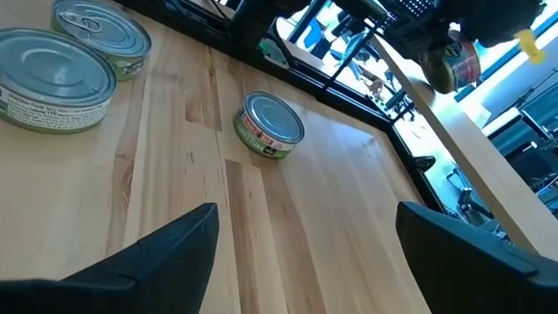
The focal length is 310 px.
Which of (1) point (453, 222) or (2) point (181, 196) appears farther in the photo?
(2) point (181, 196)

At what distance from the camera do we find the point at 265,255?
0.919 feet

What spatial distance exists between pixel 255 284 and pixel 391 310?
0.167 meters

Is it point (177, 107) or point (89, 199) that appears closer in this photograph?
point (89, 199)

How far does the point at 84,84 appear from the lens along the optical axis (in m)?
0.249

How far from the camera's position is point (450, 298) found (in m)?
0.077

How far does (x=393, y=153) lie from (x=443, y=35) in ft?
0.962

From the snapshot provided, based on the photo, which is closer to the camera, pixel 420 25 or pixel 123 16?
pixel 123 16

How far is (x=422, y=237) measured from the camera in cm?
8.9

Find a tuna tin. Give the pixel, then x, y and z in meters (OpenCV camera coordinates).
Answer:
(268, 125), at (-0.011, -0.036, 0.363)

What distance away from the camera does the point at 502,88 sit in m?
4.164

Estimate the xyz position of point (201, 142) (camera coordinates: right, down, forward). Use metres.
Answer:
(-0.081, -0.016, 0.329)

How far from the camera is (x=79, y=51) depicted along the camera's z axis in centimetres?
26.8

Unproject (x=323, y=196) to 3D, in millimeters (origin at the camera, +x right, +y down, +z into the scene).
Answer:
(57, 49, 394)

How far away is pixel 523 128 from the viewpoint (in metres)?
3.484

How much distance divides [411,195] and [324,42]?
2.212 meters

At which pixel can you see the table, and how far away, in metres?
(324, 209), 0.377 metres

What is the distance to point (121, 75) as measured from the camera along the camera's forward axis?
1.024 ft

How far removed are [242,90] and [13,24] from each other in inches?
9.91
